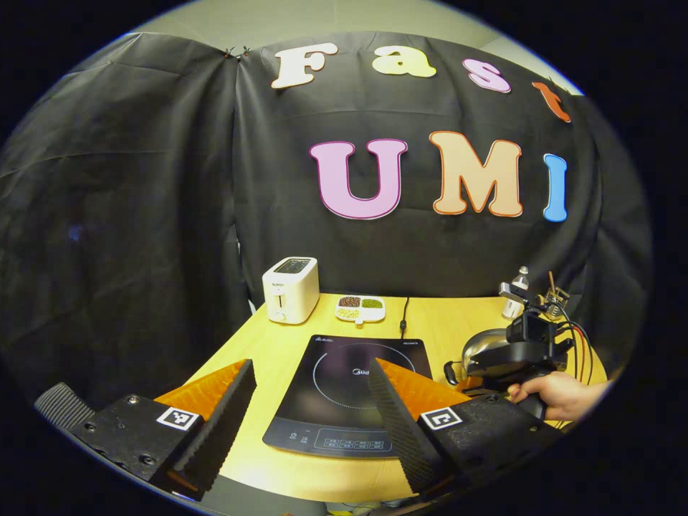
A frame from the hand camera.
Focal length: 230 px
Which one's further back, the point at (454, 342) or the point at (463, 239)? Tell me briefly. Probably the point at (463, 239).
Determine whether the point at (308, 205) or the point at (206, 367) is closer to the camera. Tell me briefly. It's the point at (206, 367).
How much extra depth does the point at (215, 248) have over the point at (461, 351)? Tell me briefly. About 0.261 meters further away.
Find the depth of the point at (262, 271). Tell me briefly. Depth: 0.868 meters.
